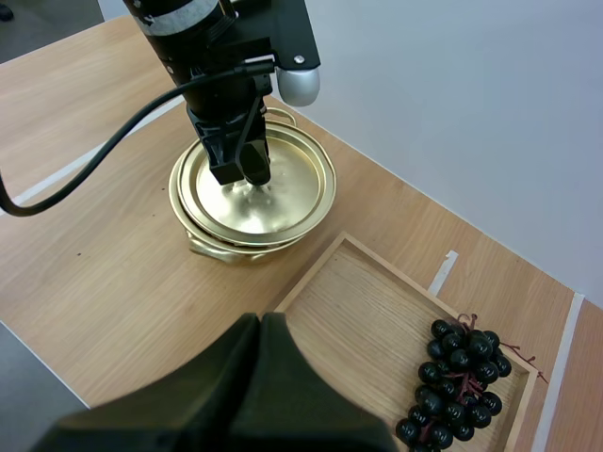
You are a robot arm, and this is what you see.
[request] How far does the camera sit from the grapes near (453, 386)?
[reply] roughly 34.4 cm
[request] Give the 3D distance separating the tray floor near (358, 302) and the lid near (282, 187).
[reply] roughly 15.4 cm
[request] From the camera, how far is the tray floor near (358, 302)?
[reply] roughly 41.2 cm
